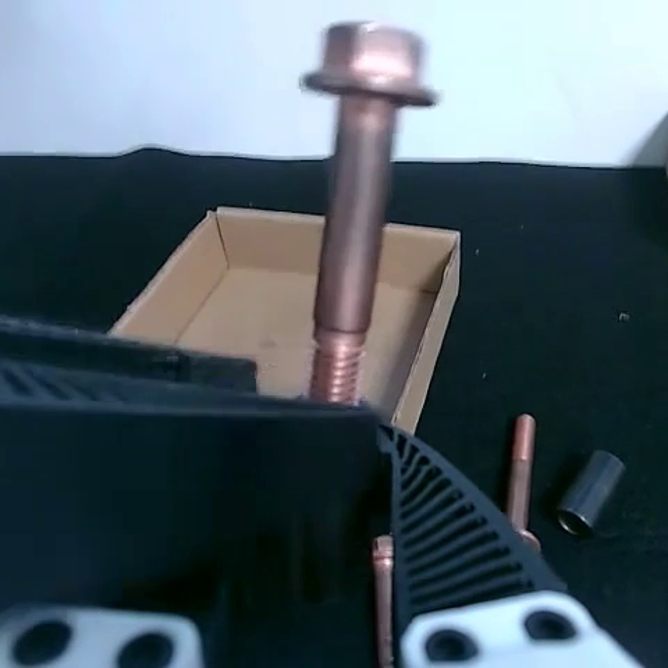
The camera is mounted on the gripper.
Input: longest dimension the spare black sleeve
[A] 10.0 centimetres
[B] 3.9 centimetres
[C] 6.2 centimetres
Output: B
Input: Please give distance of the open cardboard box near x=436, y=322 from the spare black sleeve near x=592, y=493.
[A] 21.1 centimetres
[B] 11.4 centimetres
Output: B
